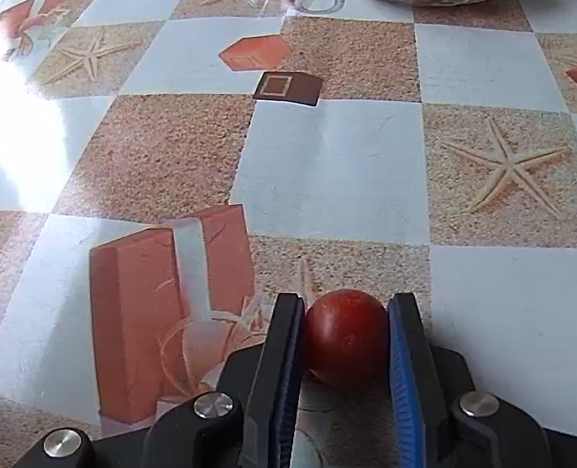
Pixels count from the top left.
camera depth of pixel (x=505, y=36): 21.1 centimetres
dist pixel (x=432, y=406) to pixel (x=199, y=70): 17.6 centimetres
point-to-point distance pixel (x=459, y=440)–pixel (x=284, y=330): 4.4 centimetres
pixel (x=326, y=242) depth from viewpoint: 14.8 centimetres
